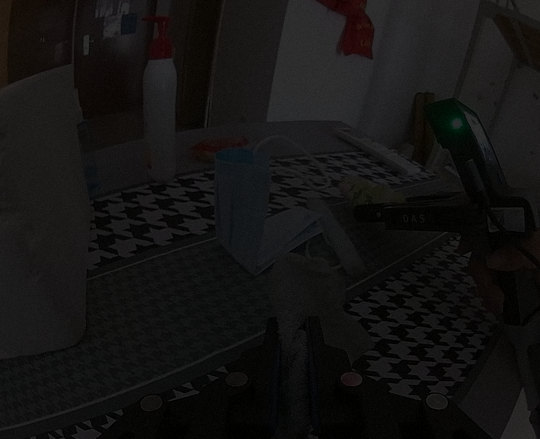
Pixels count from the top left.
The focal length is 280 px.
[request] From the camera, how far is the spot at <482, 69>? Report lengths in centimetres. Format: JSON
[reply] {"answer_cm": 150}
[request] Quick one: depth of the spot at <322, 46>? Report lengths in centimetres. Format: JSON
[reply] {"answer_cm": 128}
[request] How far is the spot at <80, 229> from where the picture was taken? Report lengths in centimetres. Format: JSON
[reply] {"answer_cm": 20}
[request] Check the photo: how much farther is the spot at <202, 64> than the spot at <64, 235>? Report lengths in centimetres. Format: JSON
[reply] {"answer_cm": 220}
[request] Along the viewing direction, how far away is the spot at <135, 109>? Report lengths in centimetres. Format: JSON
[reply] {"answer_cm": 315}
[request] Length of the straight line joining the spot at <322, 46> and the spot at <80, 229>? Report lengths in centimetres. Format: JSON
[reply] {"answer_cm": 150}
